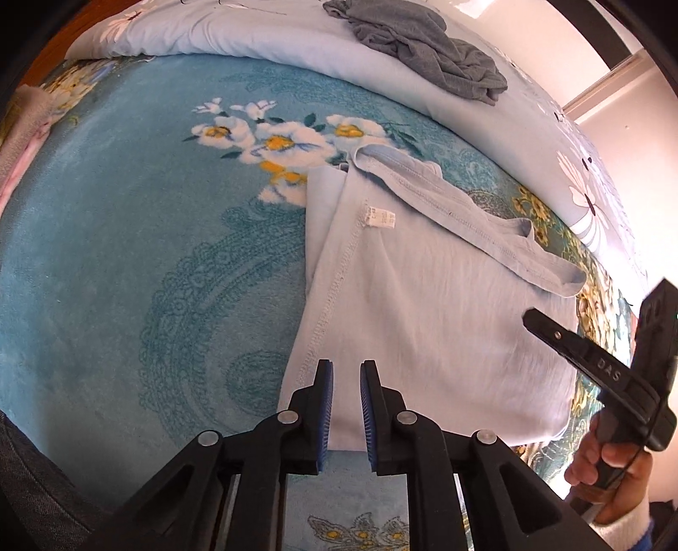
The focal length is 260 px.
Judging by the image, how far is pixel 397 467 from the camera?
64 mm

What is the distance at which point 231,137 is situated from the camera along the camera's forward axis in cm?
18.7

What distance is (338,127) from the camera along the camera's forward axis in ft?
0.770

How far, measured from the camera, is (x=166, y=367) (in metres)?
0.133

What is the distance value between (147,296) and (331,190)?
155 mm

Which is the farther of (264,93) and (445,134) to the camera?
(445,134)

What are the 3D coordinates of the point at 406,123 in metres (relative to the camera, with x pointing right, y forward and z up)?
(0.080, 0.272, 0.220)

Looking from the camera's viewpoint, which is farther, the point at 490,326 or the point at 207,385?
the point at 490,326

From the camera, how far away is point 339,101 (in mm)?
248

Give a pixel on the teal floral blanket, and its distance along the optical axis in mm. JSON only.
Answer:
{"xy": [126, 254], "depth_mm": 134}

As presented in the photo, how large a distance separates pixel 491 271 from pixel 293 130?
22.8 cm

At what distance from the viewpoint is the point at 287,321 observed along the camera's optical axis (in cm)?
17.3

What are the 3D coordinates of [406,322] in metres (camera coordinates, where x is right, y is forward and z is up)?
(0.042, 0.171, -0.017)

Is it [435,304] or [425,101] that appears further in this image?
[425,101]

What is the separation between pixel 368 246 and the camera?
181 millimetres

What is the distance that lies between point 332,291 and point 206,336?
0.087 meters

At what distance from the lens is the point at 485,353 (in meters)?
0.181

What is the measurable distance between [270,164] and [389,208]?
0.351ft
